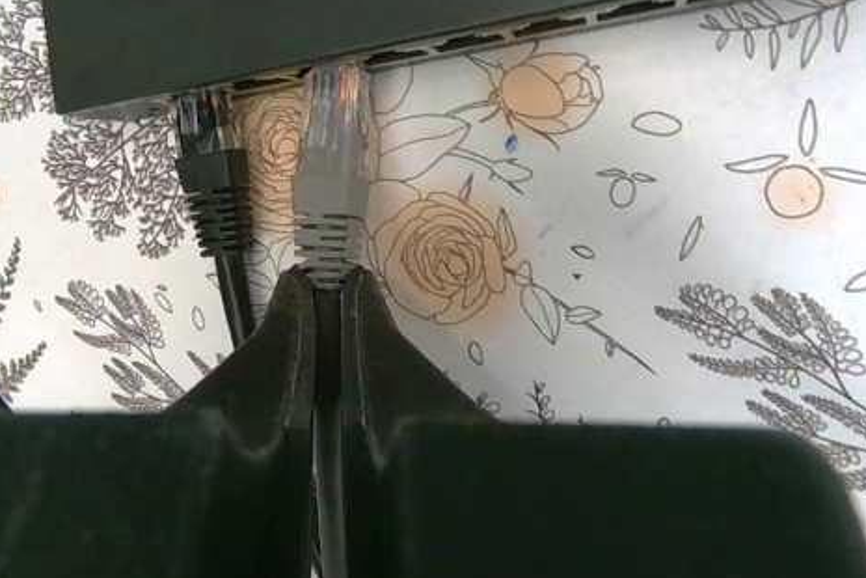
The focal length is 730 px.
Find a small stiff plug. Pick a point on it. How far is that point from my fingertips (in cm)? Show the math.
Where the fingertips would meet: at (332, 289), depth ≈ 14.9 cm
Small stiff plug: at (213, 166), depth ≈ 15.5 cm
Forward = object depth - fingertip depth = 15.5 - 14.9 = 0.6 cm
Right of the fingertips ≈ -2.5 cm
Down from the fingertips ≈ -2.5 cm
Total distance = sqrt(forward^2 + right^2 + down^2) = sqrt(0.6^2 + (-2.5)^2 + (-2.5)^2) = 3.6 cm
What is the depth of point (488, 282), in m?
0.147
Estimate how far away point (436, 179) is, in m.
0.151
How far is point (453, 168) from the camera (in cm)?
14.9
